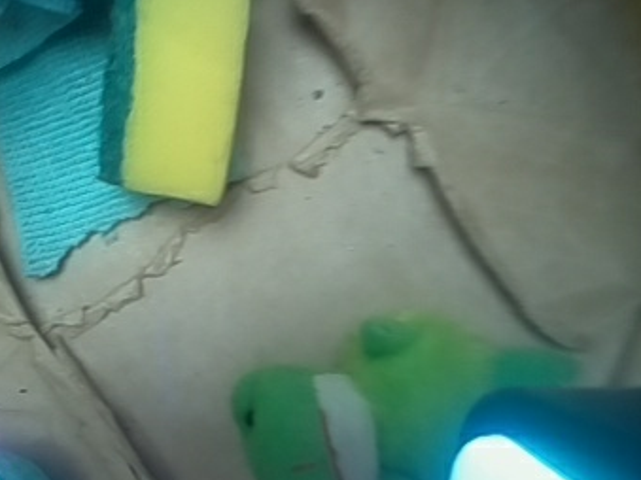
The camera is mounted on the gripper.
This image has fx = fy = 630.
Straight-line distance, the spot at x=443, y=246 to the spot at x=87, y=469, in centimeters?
11.1 cm
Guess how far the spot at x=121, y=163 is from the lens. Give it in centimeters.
13.1 cm
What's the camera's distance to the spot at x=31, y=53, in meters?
0.151 m
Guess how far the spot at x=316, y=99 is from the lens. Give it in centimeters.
17.4 cm
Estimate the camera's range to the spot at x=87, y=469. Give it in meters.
0.157 m
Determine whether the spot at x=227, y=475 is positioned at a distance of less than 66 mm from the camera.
no
